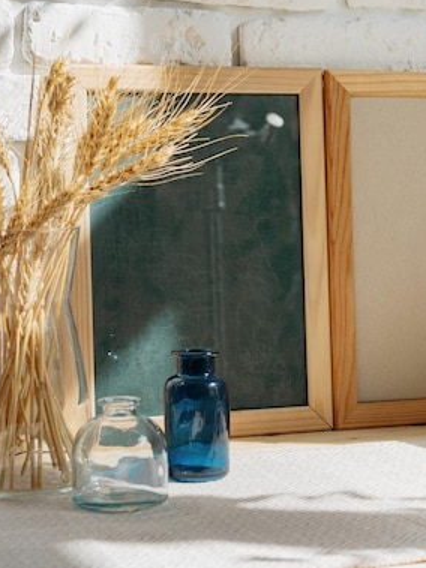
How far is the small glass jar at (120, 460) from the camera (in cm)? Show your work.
Edge pixels: (119, 395), (119, 512)
Actual size ≈ 11.1 cm
Size in pixels = 512 - 395 = 117 px
Focal length ≈ 1080 px
Distance from the camera = focal length × actual size / size in pixels = 1080 × 11.1 / 117 = 102.5 cm
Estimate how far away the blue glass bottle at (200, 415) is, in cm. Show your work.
Edge pixels: (196, 349), (196, 482)
Actual size ≈ 13.9 cm
Size in pixels = 482 - 349 = 133 px
Distance from the camera = focal length × actual size / size in pixels = 1080 × 13.9 / 133 = 112.9 cm
